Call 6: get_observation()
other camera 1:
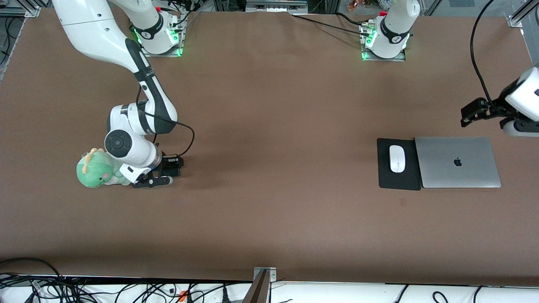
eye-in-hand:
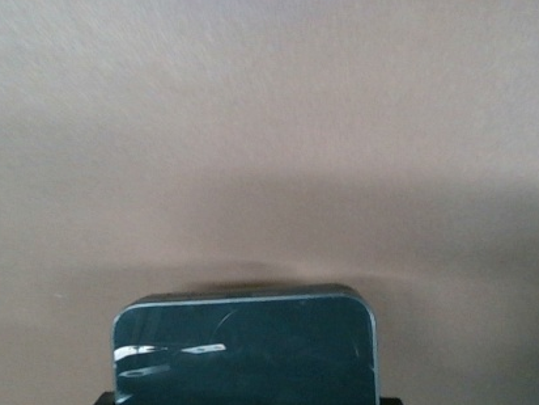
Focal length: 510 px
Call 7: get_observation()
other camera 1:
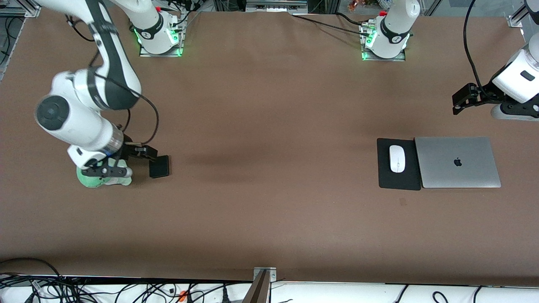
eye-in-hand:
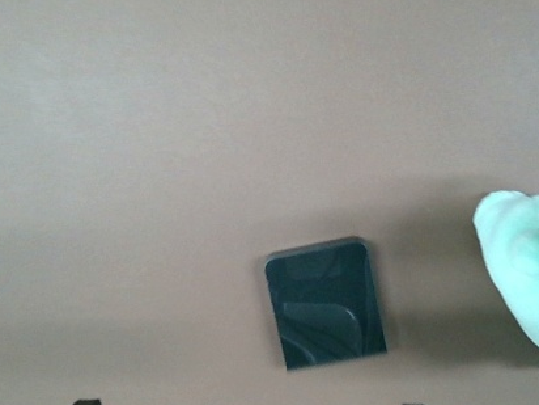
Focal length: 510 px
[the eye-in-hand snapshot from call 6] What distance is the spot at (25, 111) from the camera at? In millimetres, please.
Approximately 172 millimetres

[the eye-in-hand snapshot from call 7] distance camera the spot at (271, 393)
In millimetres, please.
Approximately 367 millimetres

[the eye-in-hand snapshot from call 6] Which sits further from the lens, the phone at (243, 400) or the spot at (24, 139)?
The spot at (24, 139)

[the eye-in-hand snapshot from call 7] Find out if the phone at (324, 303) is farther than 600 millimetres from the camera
No

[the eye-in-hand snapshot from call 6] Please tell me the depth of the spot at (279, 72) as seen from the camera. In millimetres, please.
Approximately 166 millimetres

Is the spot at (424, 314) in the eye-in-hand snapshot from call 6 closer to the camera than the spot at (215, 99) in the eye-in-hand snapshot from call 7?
Yes

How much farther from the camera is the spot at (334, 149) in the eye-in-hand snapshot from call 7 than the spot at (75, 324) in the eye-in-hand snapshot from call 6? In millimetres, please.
163 millimetres

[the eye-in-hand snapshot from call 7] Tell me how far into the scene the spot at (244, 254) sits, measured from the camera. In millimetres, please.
Approximately 359 millimetres

